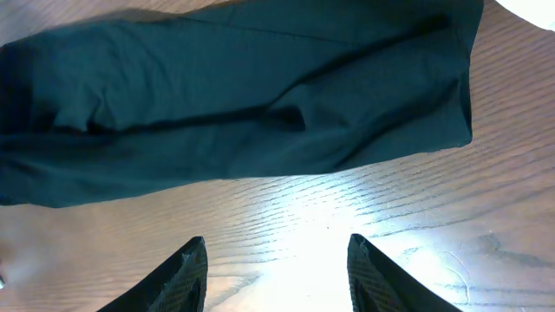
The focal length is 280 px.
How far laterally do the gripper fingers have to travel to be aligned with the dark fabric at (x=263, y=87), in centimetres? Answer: The left/right gap between the gripper fingers and the dark fabric at (x=263, y=87) measures 1.2 centimetres left.
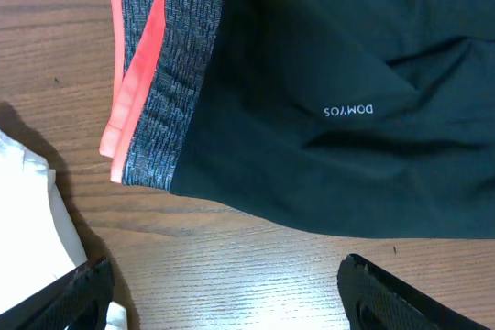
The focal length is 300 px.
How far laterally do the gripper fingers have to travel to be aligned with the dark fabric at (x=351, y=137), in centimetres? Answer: The left/right gap between the gripper fingers and the dark fabric at (x=351, y=137) measures 10.1 centimetres right.
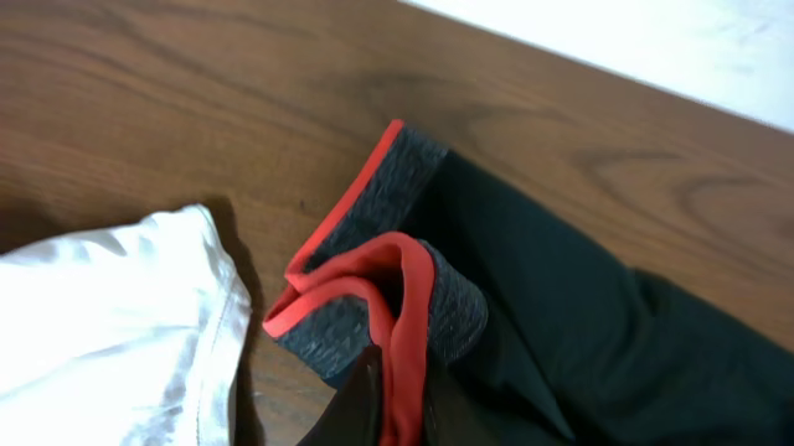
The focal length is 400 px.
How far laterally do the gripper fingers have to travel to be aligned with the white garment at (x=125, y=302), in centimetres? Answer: The left/right gap between the gripper fingers and the white garment at (x=125, y=302) measures 14.1 centimetres left.
